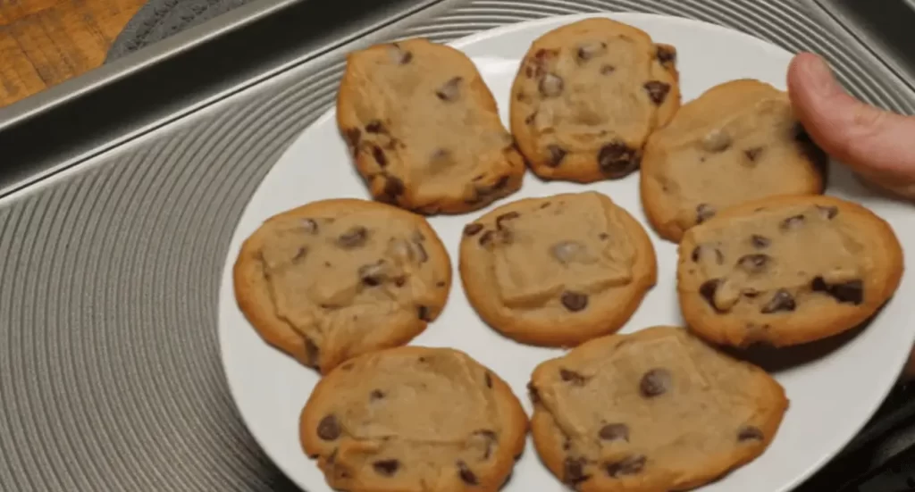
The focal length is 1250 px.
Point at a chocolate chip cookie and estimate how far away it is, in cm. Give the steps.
Pixel: (787, 270)
Edge pixels: (677, 287), (901, 254)
Span in the image = sqrt((901 - 677)**2 + (287 - 254)**2) = 226 px
Physical span ~ 7.2 cm
Depth = focal length * physical span / span in the image = 1250 * 7.2 / 226 = 39.8 cm
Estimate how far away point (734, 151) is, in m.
0.433
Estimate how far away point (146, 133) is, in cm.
53.9
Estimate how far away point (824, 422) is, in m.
0.391
